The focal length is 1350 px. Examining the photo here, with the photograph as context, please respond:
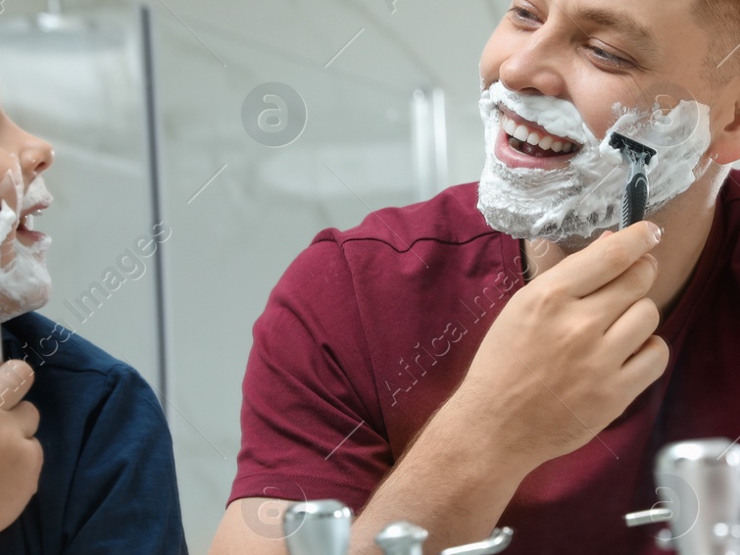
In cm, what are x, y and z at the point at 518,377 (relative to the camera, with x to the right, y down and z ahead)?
(7, 5, 66)

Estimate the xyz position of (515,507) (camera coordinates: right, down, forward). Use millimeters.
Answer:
(70, 110, 640)

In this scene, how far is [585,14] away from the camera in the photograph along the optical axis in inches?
26.7

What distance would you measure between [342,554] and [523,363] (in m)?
0.13

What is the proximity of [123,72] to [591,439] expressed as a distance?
1.44 ft

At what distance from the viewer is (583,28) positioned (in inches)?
26.7

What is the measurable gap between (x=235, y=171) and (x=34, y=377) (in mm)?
174

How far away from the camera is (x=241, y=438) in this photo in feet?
2.26

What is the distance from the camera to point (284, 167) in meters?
0.78

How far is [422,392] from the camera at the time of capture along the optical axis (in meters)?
0.69

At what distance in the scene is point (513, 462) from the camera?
639mm

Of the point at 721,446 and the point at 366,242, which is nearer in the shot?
the point at 721,446

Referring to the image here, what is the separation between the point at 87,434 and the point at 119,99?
0.88 ft

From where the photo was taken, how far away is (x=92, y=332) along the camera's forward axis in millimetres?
737

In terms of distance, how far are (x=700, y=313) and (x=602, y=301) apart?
5 centimetres

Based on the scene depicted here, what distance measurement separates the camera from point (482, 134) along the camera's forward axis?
70 centimetres

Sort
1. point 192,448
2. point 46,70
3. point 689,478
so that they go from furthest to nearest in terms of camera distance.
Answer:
point 46,70 → point 192,448 → point 689,478

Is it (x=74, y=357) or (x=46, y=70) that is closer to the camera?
(x=74, y=357)

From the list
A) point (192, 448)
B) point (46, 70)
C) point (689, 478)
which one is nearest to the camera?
point (689, 478)

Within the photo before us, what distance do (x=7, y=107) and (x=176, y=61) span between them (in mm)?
124

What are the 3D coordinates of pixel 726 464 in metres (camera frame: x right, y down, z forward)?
(0.16, 0.08, 0.58)

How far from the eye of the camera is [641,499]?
61cm

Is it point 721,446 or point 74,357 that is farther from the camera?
point 74,357
